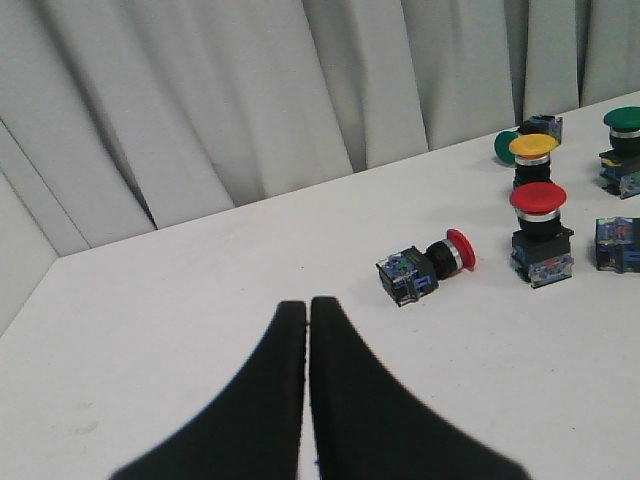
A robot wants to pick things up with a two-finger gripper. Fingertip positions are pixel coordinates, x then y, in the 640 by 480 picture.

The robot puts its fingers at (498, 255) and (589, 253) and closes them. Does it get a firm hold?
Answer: No

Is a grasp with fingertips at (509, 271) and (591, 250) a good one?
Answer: No

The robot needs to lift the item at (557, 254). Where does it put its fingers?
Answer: [[498, 229], [583, 223]]

